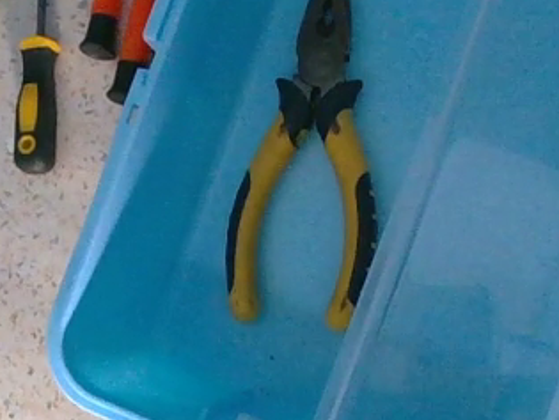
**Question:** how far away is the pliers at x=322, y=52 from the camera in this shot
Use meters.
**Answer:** 0.278 meters.

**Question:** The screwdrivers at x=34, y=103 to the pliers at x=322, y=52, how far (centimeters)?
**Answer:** 12.6 centimeters.

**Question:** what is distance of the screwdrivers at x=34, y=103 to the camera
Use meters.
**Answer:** 0.303 meters.

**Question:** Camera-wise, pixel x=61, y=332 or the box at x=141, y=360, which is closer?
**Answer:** Pixel x=61, y=332.

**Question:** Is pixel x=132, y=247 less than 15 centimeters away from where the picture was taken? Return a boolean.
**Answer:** False

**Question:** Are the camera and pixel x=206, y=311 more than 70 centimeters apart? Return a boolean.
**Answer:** False

